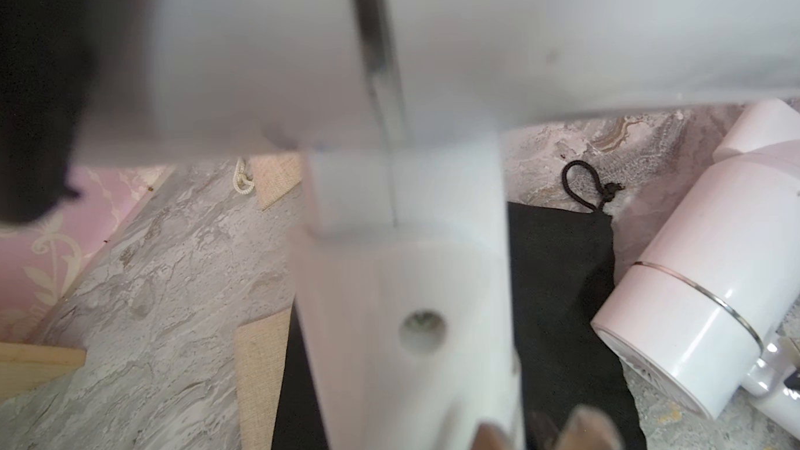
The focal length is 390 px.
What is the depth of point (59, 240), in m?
0.420
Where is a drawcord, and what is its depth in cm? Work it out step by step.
Pixel: (606, 190)
Opposite edges: (562, 169), (610, 200)
Apparent size = sqrt((610 - 562)^2 + (200 - 169)^2) = 57 px
Real size ≈ 4.0 cm
Distance from the camera = focal length * real size / apparent size = 390 * 4.0 / 57 = 27.4 cm
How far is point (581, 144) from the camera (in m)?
0.296
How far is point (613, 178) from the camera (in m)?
0.279
